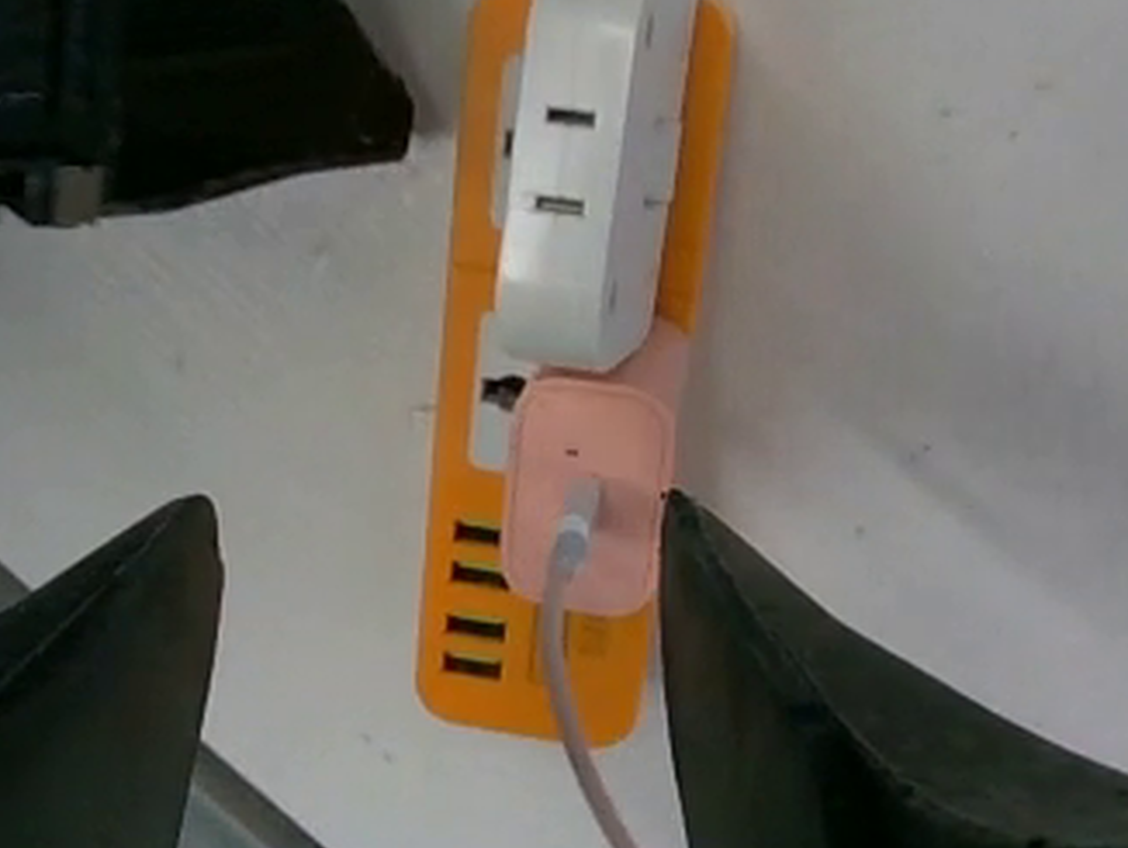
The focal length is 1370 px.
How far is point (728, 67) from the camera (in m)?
0.27
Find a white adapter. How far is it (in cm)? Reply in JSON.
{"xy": [610, 5], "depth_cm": 19.3}
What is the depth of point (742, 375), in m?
0.29
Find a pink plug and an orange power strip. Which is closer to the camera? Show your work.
Pink plug: pixel (603, 427), depth ≈ 22.5 cm
Orange power strip: pixel (479, 676), depth ≈ 29.3 cm
Depths: 22.5 < 29.3
Closer to the camera: pink plug
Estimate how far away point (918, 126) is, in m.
0.27
